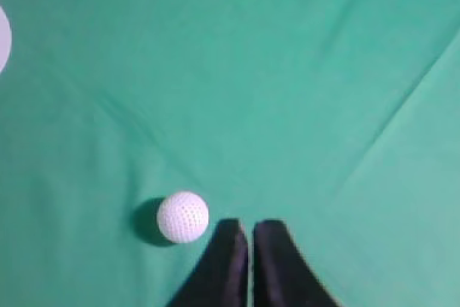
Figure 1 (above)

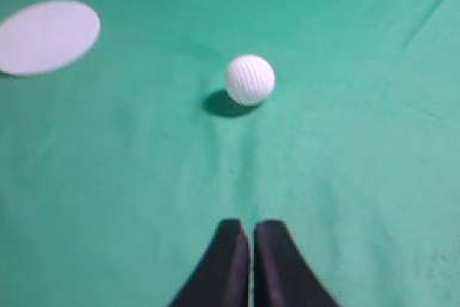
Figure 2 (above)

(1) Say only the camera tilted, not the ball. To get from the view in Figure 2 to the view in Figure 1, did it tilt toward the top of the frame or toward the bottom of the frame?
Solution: toward the top of the frame
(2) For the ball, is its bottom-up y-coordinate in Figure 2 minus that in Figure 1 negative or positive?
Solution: positive
